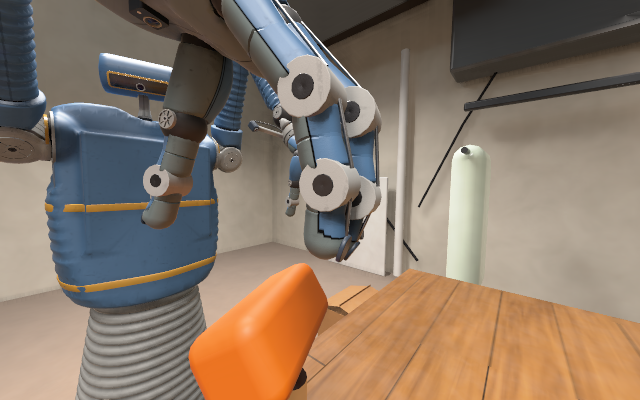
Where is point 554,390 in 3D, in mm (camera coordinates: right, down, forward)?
(469, 381, 474)

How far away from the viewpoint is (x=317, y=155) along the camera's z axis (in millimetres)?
106

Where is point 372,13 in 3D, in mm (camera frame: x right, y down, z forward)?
(521, -1851, 2355)

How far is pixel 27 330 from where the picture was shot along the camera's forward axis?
5.978ft

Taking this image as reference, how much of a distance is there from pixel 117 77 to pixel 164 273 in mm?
620

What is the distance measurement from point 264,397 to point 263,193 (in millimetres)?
4466

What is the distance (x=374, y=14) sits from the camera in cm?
237.3

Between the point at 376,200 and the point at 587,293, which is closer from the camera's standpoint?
the point at 376,200

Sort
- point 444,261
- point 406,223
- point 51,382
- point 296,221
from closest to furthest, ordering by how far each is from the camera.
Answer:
1. point 51,382
2. point 444,261
3. point 406,223
4. point 296,221

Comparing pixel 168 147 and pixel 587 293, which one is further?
pixel 587 293

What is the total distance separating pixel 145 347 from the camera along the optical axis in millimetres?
746

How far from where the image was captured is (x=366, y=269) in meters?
3.135

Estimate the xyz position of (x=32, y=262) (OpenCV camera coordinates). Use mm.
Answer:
(-2878, 626, 2375)

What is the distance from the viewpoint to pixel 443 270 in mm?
2718

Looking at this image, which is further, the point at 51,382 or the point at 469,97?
the point at 469,97

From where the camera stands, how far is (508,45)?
2016mm

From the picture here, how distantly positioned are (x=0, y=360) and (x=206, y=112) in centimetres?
258.4

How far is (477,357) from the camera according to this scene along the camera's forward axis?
1.846 feet

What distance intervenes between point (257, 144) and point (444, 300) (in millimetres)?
4053

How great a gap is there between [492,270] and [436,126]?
1.640m

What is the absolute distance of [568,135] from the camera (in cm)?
203.7

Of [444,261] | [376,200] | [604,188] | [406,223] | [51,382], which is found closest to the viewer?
[376,200]

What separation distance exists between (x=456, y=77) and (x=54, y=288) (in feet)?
15.455
